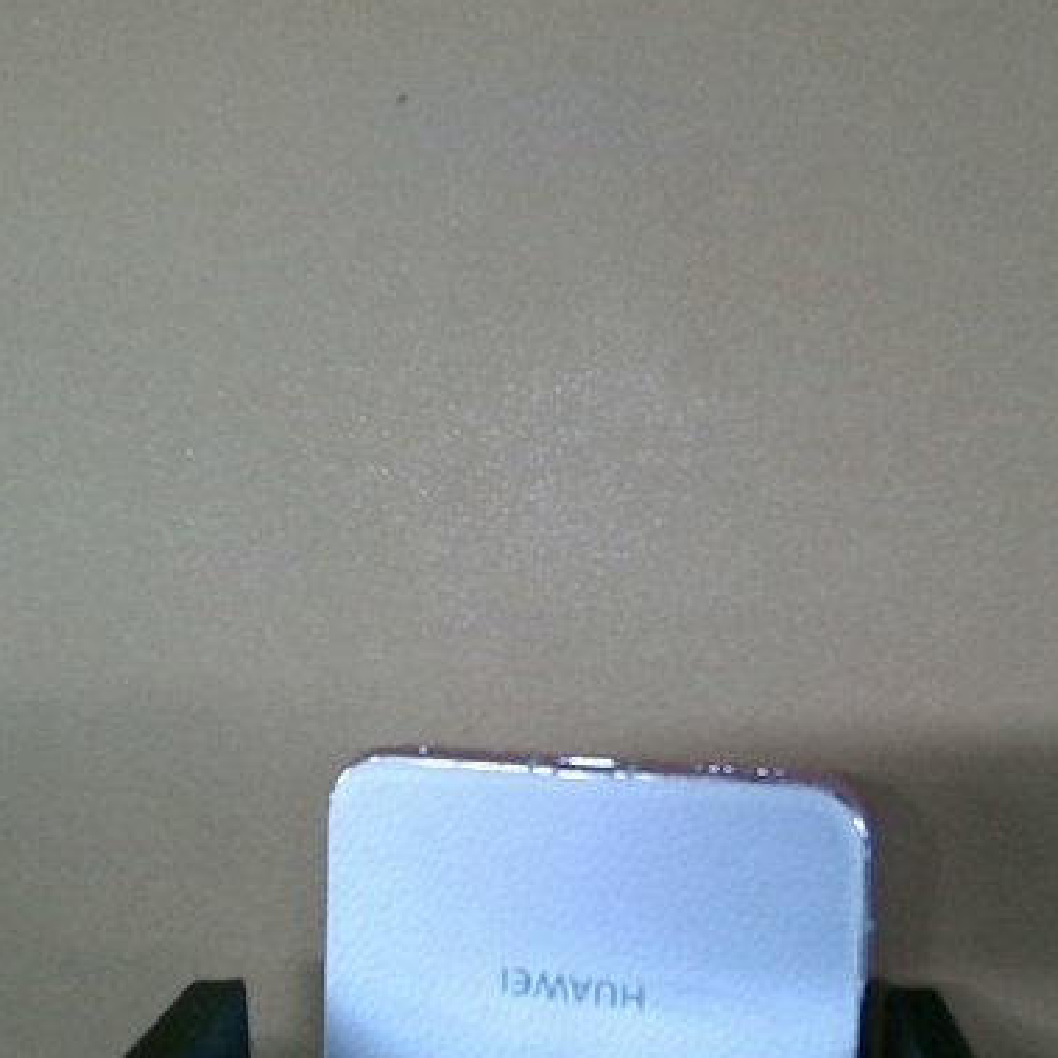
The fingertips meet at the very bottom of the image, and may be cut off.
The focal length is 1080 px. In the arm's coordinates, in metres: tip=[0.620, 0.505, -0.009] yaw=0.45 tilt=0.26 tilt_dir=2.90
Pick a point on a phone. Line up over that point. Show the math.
Phone: pixel (590, 1051)
Spot straight below the gripper: (578, 1014)
Offset right in the picture ≈ 0.007 m
Offset up in the picture ≈ 0.003 m
Picture right, in the arm's axes = (cos(yaw), sin(yaw)) = (cos(0.45), sin(0.45)) = (0.900, 0.435)
Picture up, in the arm's axes = (-sin(yaw), cos(yaw)) = (-0.435, 0.900)
Move = offset right × picture right + offset up × picture up = 0.007 × (0.900, 0.435) + 0.003 × (-0.435, 0.900) = (0.005, 0.006) m
Target = tip + move = (0.620, 0.505) + (0.005, 0.006) = (0.625, 0.511) m
Distance to move = √(0.005² + 0.006²) = 0.008 m
Lined up before the move (within 0.02 m)? 0.008 < 0.02, so yes
